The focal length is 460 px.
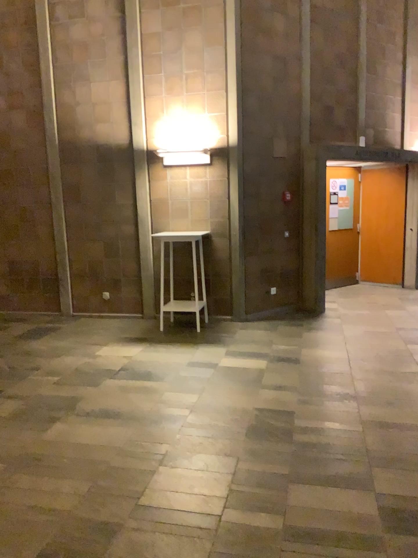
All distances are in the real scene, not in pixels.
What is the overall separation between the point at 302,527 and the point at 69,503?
118cm

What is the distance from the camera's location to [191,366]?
4.38m

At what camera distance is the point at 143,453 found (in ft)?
9.37

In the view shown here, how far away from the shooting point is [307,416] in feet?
10.9

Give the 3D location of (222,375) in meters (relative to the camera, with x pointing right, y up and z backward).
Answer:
(0.13, -0.91, -4.15)

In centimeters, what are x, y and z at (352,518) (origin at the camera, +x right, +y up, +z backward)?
(70, -119, -224)

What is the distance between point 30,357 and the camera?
478cm

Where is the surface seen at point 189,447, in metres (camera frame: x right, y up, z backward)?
(-0.12, -1.10, -2.93)

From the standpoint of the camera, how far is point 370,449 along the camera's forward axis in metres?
2.86

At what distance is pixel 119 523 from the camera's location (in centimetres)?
222

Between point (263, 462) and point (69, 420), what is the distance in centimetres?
144

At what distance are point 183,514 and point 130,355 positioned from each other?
256 centimetres

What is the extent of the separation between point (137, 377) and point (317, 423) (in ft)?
5.47

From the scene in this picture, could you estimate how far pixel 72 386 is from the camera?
3.97 metres

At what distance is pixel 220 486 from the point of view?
2527 millimetres

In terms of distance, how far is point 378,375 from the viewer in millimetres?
4047
